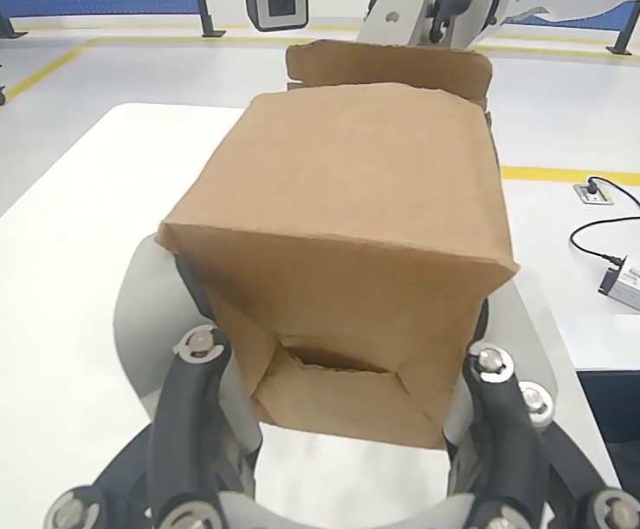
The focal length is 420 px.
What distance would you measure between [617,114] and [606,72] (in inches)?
24.61

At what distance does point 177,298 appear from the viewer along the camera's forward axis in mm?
92

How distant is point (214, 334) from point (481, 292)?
56mm

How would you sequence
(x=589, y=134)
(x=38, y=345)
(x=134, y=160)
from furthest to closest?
(x=589, y=134) > (x=134, y=160) > (x=38, y=345)

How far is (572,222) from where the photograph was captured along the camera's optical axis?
4.618 feet

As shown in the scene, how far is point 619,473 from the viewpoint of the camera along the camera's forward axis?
56.8 cm

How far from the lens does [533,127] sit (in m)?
1.93

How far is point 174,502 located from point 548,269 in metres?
1.41

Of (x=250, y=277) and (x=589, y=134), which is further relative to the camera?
(x=589, y=134)

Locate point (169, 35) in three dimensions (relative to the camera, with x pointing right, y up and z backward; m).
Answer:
(-1.089, 1.646, -2.994)

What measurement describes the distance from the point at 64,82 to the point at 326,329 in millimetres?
2914

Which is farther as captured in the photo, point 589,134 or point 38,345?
point 589,134

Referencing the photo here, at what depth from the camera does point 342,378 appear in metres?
0.12

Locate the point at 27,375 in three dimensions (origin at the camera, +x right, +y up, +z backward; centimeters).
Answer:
(-23.2, -8.8, -33.6)

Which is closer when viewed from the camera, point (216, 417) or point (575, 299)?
point (216, 417)

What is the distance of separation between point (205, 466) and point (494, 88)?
2.63 m

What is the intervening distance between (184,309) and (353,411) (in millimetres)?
65

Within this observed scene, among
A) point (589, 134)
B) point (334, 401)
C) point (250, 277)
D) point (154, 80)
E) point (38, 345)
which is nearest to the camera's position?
point (250, 277)

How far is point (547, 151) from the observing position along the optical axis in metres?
1.76

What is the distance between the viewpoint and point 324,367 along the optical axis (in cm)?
11.9

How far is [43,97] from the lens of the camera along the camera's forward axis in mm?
2241

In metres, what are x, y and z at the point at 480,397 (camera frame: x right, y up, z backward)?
(0.032, -0.027, -0.081)

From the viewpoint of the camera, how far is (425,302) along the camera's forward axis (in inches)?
3.54
